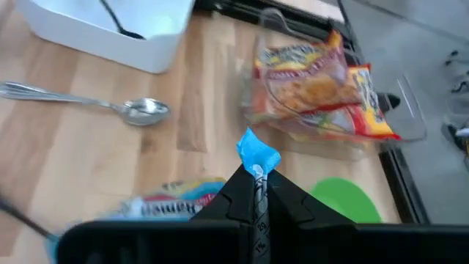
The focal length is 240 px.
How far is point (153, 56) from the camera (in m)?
0.307
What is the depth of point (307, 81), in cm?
27.4
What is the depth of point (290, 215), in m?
0.062
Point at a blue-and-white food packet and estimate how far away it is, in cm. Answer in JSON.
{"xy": [259, 156], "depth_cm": 10.0}
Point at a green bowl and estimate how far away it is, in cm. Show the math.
Pixel: (338, 193)
Edge pixels: (319, 182), (380, 218)
Size in the image = √((380 − 319)² + (218 − 182)²) = 71 px
Real size ≈ 9.2 cm
Distance = focal length × real size ÷ size in the image = 240 × 9.2 ÷ 71 = 31.1 cm
